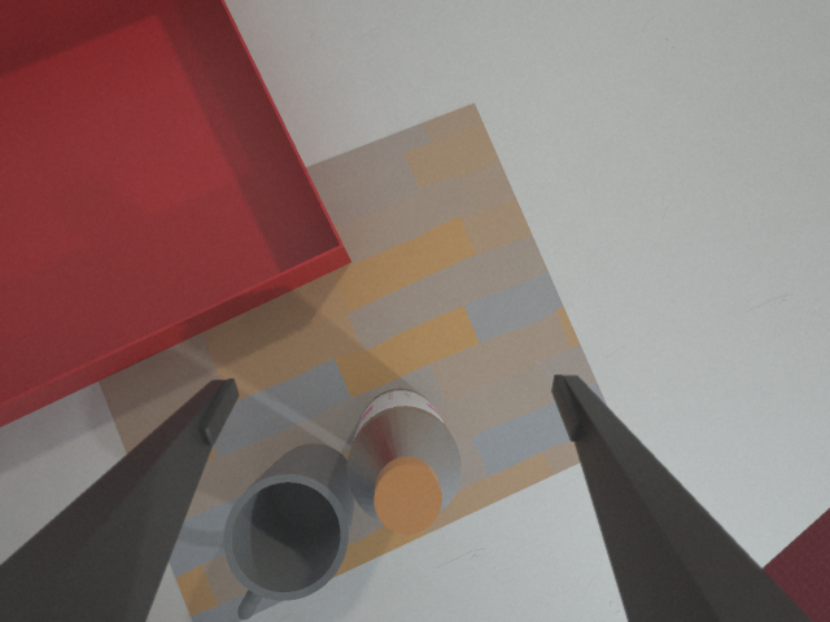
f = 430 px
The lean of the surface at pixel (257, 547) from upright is 1°.
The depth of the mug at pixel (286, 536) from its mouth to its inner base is 8.0 cm.
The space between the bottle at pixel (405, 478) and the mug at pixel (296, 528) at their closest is 1.4 cm.
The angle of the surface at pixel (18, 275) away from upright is 90°.
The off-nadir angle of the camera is 5°.
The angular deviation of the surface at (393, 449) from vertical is 31°.
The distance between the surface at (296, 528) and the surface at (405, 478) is 18.2 cm.
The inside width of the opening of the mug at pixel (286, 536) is 6.2 cm.
